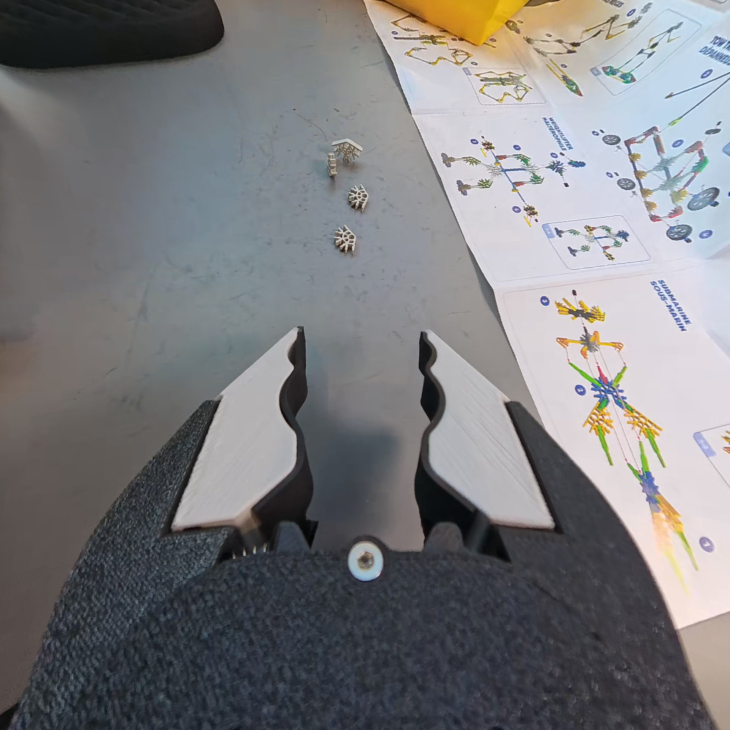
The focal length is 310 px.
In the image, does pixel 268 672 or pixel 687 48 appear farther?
pixel 687 48

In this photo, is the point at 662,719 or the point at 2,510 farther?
the point at 2,510

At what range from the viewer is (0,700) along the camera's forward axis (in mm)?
112

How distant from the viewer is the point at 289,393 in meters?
0.099

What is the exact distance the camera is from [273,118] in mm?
245

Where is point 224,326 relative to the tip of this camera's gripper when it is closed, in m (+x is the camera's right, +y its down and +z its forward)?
(-0.081, -0.008, 0.024)

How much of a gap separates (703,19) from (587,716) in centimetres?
48.5

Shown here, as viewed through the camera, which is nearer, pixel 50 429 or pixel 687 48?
pixel 50 429

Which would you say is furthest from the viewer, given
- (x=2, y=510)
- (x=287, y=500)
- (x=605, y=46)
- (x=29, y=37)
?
(x=605, y=46)

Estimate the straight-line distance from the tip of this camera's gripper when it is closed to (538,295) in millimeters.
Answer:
134

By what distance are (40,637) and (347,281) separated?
0.212 meters

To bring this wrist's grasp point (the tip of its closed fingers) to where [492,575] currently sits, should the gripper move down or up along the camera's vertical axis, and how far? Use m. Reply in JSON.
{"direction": "down", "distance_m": 0.049}

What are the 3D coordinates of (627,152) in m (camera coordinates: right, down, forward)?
(0.236, -0.191, 0.275)

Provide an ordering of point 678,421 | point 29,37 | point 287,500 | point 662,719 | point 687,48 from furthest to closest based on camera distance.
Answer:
point 687,48, point 29,37, point 678,421, point 287,500, point 662,719

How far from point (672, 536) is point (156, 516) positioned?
0.745 feet

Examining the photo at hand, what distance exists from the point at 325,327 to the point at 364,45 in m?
0.311

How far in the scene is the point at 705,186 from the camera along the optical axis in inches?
9.40

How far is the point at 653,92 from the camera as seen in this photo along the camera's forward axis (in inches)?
11.08

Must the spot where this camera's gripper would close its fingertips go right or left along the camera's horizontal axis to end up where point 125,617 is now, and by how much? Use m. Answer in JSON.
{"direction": "left", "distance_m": 0.038}

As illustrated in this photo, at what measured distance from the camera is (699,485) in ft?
0.546

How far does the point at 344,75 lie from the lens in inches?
10.88

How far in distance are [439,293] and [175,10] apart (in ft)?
1.058

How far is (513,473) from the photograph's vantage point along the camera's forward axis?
0.072 metres

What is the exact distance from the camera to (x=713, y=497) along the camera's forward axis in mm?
164

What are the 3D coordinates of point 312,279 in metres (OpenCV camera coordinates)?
(-0.033, -0.054, 0.194)

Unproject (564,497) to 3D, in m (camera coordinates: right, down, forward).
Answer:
(0.043, 0.029, 0.066)

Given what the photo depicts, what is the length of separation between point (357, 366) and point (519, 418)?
10.2 cm
